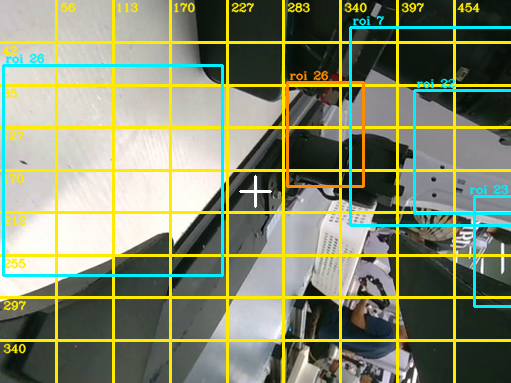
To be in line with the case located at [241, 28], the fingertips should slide 2.5 cm left.
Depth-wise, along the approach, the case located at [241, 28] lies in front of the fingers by 13.4 cm.
